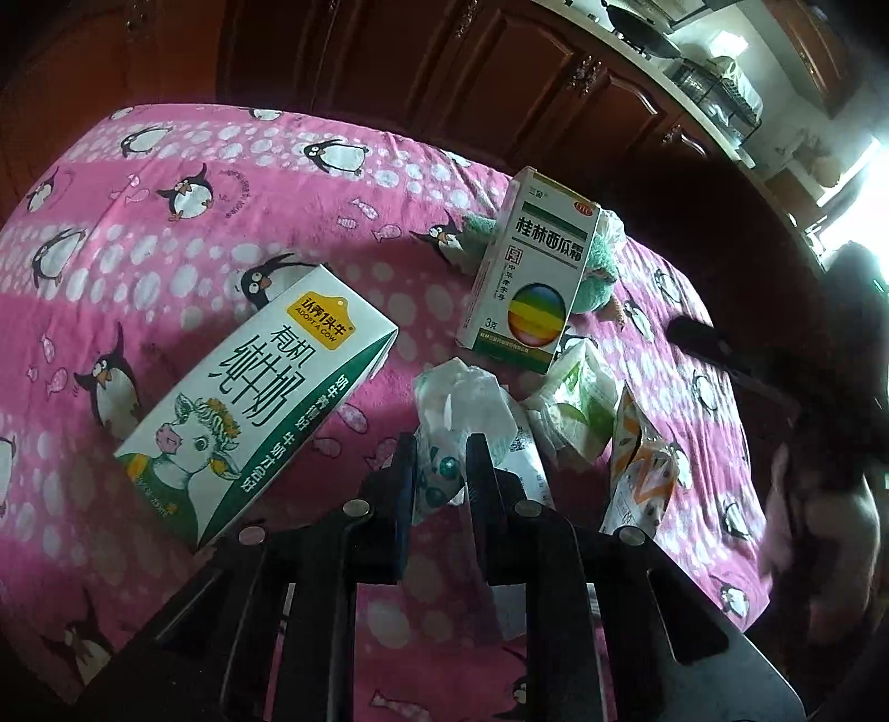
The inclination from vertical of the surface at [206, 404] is 88 degrees.
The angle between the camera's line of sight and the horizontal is 57 degrees.
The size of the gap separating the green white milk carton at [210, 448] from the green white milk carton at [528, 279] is 1.6 in.
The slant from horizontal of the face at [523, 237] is 40 degrees.
